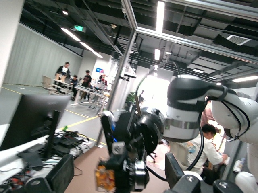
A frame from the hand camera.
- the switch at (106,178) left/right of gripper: left
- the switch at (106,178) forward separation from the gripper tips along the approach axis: 2.9 in
